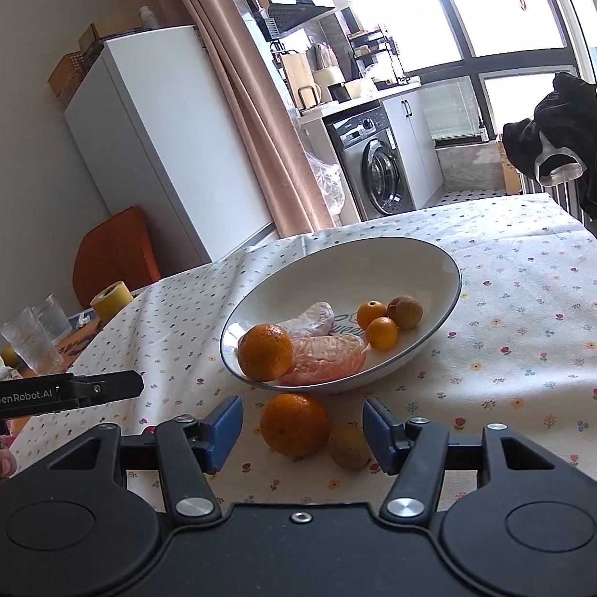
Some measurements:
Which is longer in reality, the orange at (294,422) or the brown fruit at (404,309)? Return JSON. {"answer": "orange"}
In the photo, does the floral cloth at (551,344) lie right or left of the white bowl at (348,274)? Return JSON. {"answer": "right"}
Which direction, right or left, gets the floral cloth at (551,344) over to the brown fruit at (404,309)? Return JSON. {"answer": "left"}
